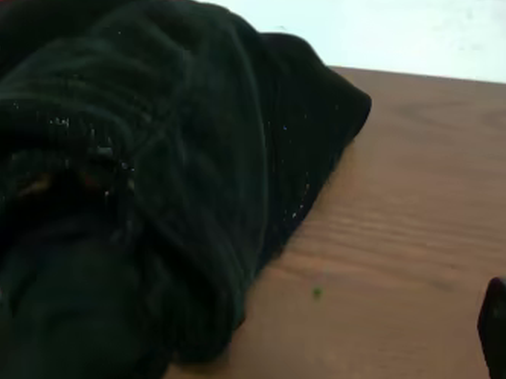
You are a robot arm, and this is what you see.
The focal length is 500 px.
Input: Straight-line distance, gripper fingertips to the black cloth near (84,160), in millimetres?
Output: 105 millimetres.
